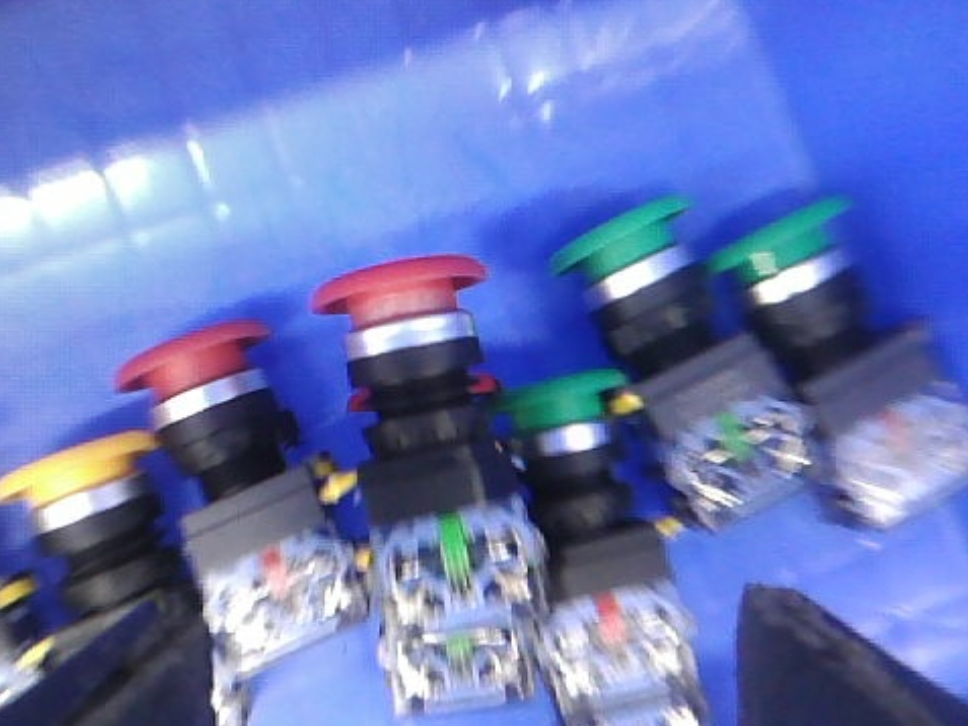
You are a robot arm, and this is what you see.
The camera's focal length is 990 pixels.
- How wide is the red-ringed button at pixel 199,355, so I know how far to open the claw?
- 1.2 cm
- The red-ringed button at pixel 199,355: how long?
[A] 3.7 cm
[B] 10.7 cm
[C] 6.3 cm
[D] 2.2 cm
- A
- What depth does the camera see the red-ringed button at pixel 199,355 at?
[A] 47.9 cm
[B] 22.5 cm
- B
